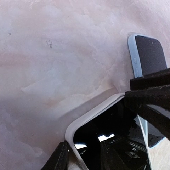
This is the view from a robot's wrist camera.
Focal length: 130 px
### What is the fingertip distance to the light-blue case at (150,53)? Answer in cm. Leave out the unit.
13.9

